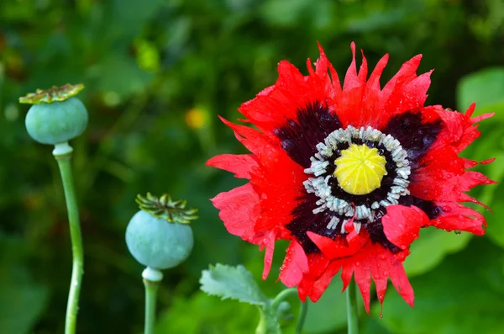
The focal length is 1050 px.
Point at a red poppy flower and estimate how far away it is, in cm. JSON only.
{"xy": [348, 175], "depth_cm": 37.2}
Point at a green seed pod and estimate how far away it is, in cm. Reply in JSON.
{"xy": [158, 241], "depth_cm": 35.1}
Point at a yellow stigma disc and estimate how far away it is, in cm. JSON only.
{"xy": [359, 169], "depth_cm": 37.0}
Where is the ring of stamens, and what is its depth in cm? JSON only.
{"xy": [329, 178], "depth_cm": 38.0}
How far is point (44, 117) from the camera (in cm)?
35.5
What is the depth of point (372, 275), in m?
0.339
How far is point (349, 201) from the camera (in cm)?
37.5
